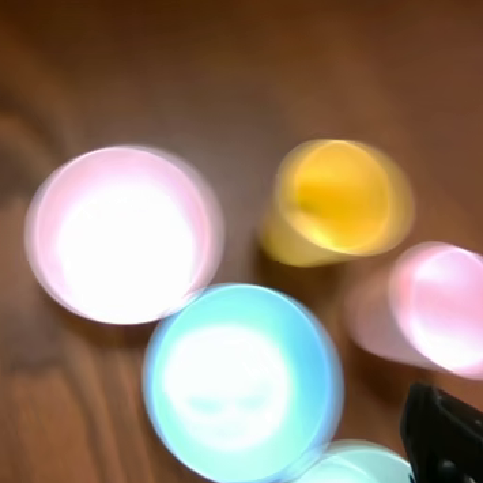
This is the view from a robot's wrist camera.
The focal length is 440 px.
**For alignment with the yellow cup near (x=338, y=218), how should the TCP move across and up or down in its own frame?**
0.105 metres right / 0.051 metres down

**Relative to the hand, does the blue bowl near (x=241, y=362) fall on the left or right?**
Right

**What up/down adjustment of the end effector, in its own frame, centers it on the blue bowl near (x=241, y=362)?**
0.143 metres down

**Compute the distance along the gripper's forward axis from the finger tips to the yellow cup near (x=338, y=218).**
About 0.226 metres

